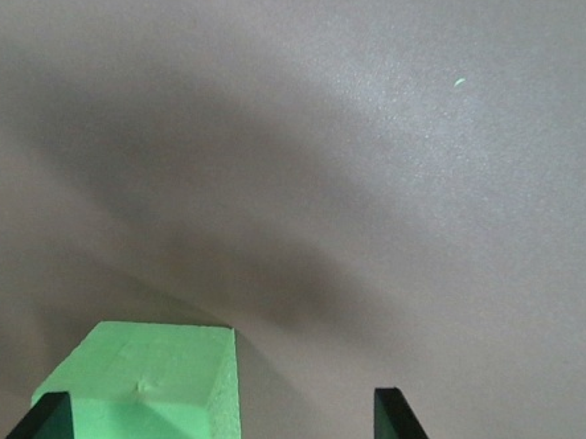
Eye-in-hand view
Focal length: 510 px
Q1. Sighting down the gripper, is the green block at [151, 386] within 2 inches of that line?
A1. yes

